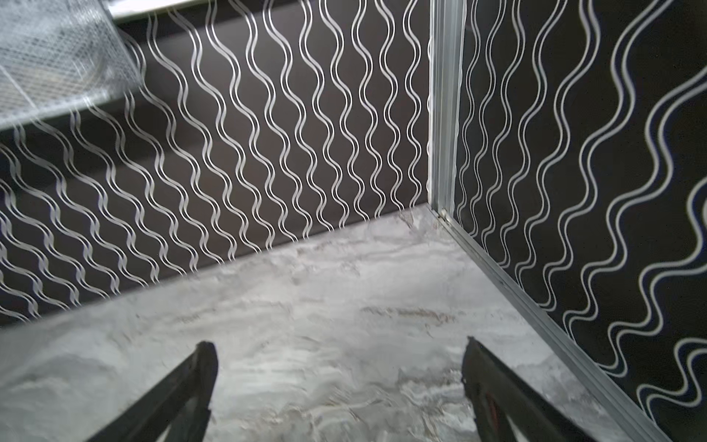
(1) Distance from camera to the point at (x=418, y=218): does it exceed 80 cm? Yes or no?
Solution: No
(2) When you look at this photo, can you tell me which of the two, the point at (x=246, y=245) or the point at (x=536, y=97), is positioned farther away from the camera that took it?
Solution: point at (x=246, y=245)
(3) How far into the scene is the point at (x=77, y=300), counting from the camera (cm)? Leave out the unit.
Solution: 51.0
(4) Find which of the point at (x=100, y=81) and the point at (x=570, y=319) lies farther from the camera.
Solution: point at (x=570, y=319)
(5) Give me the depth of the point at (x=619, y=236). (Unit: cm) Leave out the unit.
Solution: 23.3
